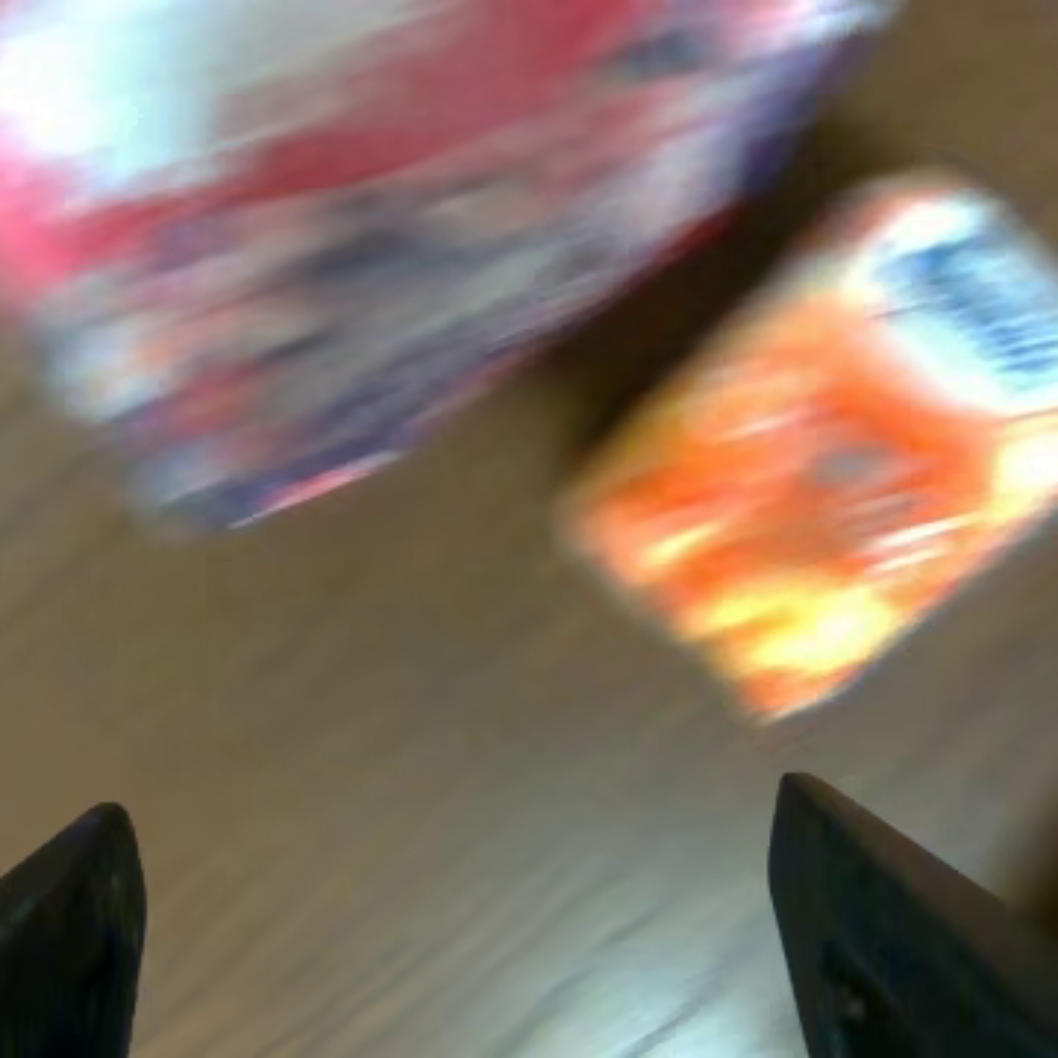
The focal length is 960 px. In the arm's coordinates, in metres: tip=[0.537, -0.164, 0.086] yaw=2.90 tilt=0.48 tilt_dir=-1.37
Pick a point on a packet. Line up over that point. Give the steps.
Packet: pixel (927, 386)
Spot straight below the gripper: (537, 710)
Gap right in the image ~ 0.060 m
Gap up in the image ~ 0.056 m
Image right, in the arm's axes = (cos(yaw), sin(yaw)) = (cos(2.90), sin(2.90)) = (-0.971, 0.239)
Image up, in the arm's axes = (-sin(yaw), cos(yaw)) = (-0.239, -0.971)
Move = gap right * image right + gap up * image up = 0.060 * (-0.971, 0.239) + 0.056 * (-0.239, -0.971) = (-0.072, -0.040) m
Target = tip + move = (0.537, -0.164) + (-0.072, -0.040) = (0.465, -0.204) m
Distance to move = sqrt((-0.072)**2 + (-0.040)**2) = 0.082 m
Lined up already (within 0.02 m)? 0.082 >= 0.02, so no
